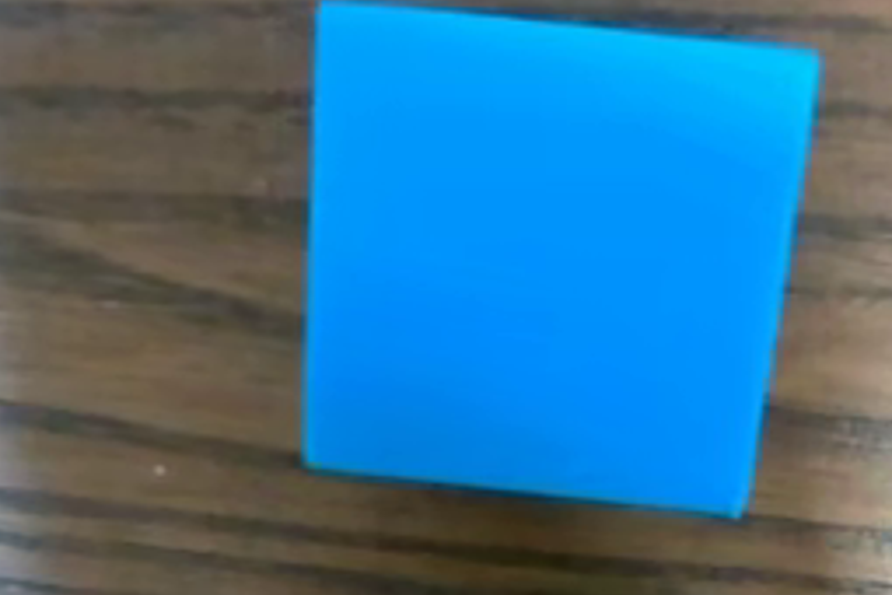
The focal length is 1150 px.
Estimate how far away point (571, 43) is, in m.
0.06
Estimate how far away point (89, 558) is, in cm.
9.9
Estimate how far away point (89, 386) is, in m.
0.09
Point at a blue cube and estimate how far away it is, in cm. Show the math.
Location: (557, 159)
Endpoints: (314, 234), (783, 283)
Size in pixels = √((783 - 314)² + (283 - 234)²) = 472 px
Physical size ≈ 2.5 cm
Distance = focal length × physical size / size in pixels = 1150 × 2.5 / 472 = 6.1 cm
